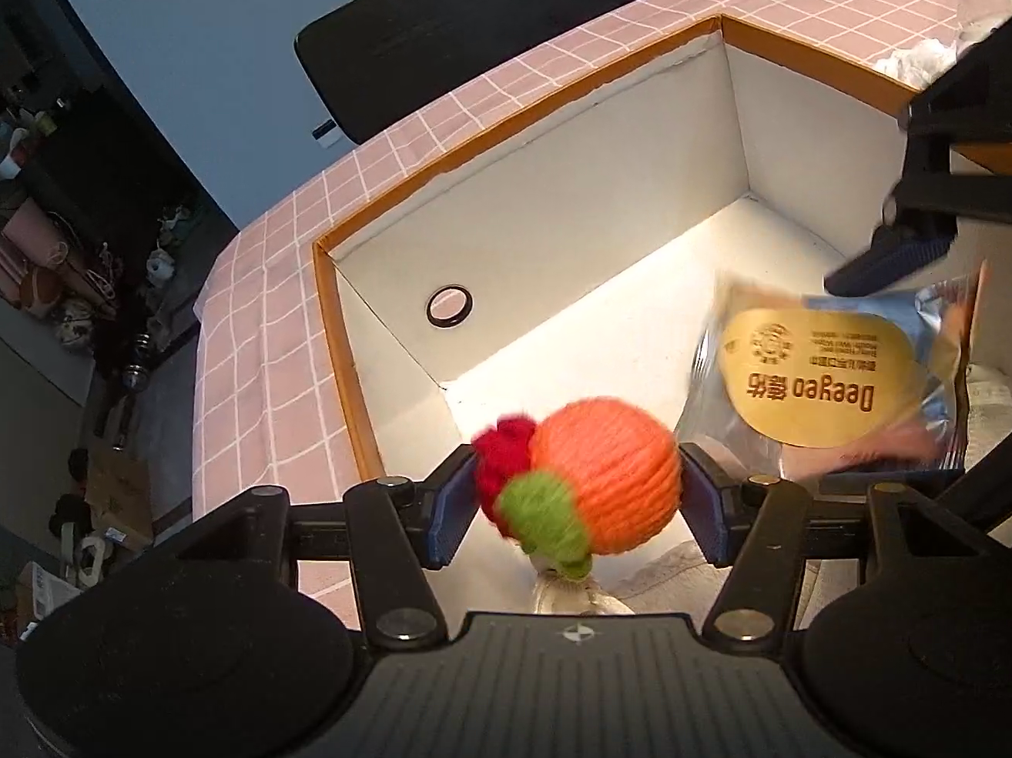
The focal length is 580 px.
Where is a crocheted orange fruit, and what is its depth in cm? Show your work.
Position in the image: (584, 481)
Endpoints: (485, 511), (679, 465)
Size in the image = √((679 - 485)² + (511 - 465)²) = 199 px
Real size ≈ 4.4 cm
Depth = focal length · real size / size in the image = 580 · 4.4 / 199 = 12.8 cm
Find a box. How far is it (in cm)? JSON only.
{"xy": [118, 485], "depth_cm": 124.1}
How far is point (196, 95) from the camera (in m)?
1.355
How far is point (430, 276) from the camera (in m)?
0.256
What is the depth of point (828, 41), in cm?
39.2
